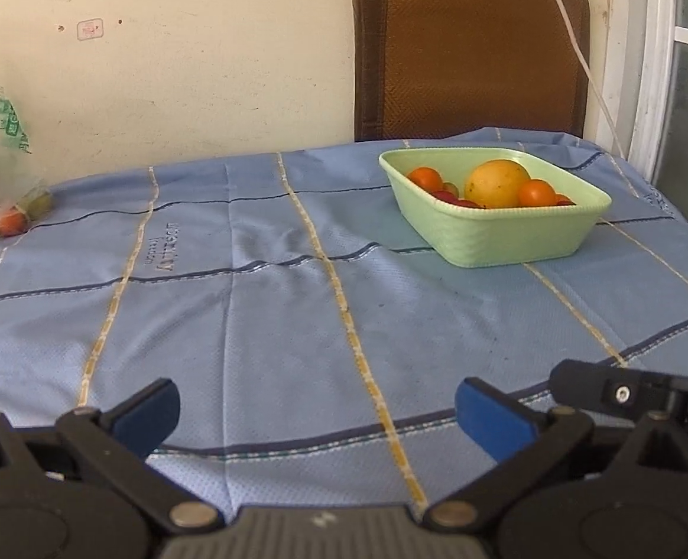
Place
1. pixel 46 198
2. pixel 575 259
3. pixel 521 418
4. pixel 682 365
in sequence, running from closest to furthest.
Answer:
pixel 521 418, pixel 682 365, pixel 575 259, pixel 46 198

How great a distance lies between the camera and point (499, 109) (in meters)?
0.557

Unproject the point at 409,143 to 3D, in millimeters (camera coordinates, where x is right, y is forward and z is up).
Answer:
(80, 515, 165)

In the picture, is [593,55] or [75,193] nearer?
[75,193]

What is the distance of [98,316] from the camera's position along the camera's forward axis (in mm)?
264

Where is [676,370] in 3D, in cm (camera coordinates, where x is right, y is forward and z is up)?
(21.7, 22.2, -5.8)

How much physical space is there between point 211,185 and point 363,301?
29.4 cm

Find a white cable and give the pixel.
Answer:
[564,11]

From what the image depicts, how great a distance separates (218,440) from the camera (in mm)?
190

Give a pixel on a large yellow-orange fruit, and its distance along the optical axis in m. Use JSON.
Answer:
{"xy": [497, 183], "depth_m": 0.342}

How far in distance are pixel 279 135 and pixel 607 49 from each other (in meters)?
0.551

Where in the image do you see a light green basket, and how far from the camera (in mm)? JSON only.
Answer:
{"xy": [508, 235], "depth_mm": 301}

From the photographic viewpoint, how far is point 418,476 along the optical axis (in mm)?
176

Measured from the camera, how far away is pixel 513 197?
0.340 metres

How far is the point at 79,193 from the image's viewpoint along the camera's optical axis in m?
0.472

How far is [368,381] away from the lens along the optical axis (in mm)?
225

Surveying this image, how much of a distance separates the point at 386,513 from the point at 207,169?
1.622 ft

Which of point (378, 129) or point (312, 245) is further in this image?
point (378, 129)

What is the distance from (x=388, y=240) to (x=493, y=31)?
0.360 m

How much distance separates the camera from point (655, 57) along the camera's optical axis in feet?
1.532
